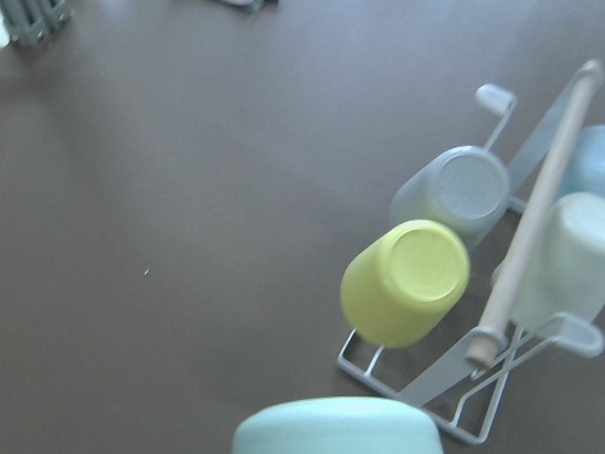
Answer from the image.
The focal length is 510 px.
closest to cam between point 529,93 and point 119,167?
point 119,167
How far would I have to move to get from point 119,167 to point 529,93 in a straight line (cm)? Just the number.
46.9
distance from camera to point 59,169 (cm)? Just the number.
50.2
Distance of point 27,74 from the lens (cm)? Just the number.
55.3
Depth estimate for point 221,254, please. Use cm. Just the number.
47.4
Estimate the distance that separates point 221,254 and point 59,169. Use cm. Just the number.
18.5
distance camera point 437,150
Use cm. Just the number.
55.4
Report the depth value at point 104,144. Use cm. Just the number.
52.1
